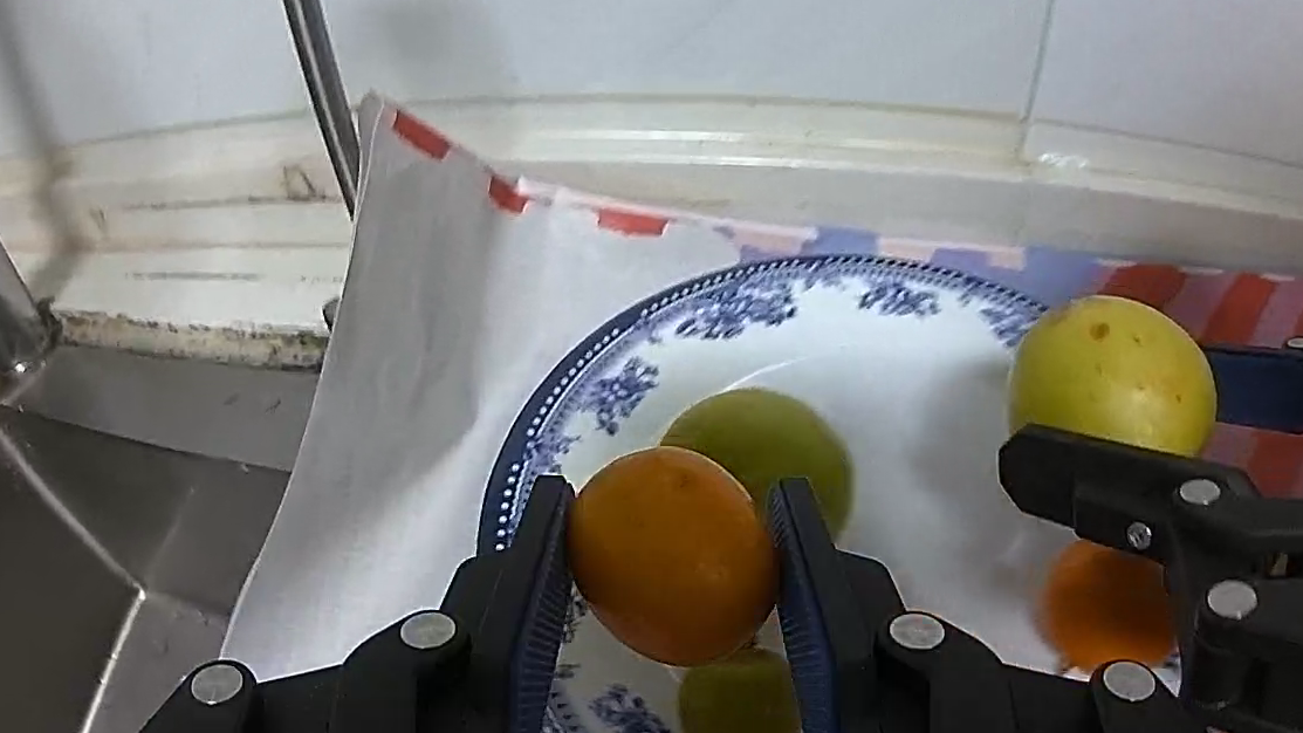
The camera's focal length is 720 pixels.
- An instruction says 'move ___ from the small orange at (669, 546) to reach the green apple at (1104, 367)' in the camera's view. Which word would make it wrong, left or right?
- left
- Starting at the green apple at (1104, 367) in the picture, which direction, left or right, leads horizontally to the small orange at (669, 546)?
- left
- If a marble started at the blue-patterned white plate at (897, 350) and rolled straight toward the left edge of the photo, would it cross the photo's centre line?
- yes
